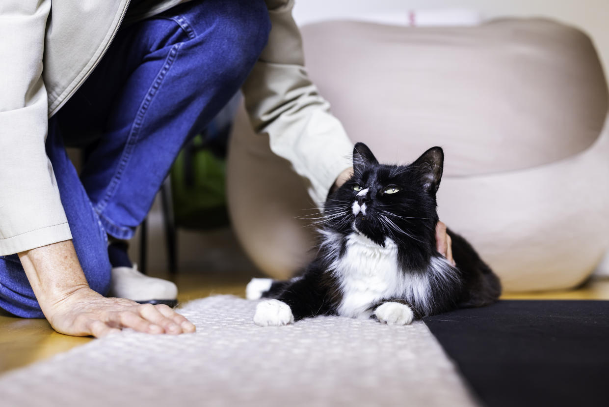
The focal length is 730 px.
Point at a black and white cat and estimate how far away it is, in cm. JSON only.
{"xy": [381, 252], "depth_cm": 108.7}
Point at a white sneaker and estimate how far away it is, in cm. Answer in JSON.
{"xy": [142, 287], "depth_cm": 118.5}
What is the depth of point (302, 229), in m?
1.469
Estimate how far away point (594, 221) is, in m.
1.424
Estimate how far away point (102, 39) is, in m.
1.050
